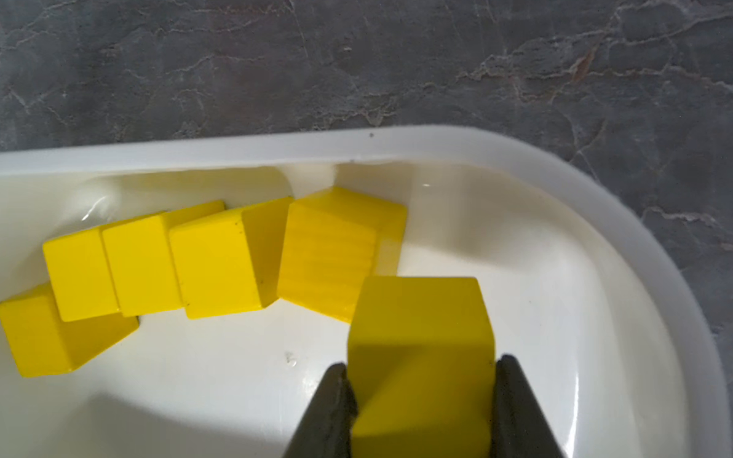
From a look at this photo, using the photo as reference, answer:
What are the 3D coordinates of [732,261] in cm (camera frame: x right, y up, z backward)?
(10.8, -0.9, -11.4)

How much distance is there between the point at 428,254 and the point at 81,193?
0.162 meters

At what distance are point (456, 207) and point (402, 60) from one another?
51mm

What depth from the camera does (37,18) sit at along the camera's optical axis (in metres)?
0.198

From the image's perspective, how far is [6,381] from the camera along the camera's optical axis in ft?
0.672

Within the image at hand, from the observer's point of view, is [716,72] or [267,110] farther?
[267,110]

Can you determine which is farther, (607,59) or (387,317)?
(607,59)

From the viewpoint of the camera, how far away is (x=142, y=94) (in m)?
0.183

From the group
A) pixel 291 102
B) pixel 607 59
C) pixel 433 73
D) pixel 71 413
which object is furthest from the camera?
pixel 71 413

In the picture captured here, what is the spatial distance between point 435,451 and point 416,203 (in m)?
0.076

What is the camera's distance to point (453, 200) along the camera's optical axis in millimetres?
139

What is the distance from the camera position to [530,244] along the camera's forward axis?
0.132 metres

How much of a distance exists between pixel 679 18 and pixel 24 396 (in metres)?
0.287

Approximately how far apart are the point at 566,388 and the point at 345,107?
0.383ft

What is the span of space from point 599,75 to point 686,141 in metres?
0.031

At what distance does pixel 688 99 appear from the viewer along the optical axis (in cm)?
10.8

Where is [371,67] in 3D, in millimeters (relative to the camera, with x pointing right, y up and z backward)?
(2, 54, -142)

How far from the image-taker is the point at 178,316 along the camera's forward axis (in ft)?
0.650

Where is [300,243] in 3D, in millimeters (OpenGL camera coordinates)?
(-19, -3, -130)

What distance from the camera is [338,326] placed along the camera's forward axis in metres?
0.167

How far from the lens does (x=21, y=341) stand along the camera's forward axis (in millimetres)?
186

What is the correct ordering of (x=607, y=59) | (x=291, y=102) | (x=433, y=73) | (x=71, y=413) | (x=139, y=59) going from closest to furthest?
(x=607, y=59), (x=433, y=73), (x=291, y=102), (x=139, y=59), (x=71, y=413)

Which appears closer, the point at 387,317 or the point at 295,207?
the point at 387,317
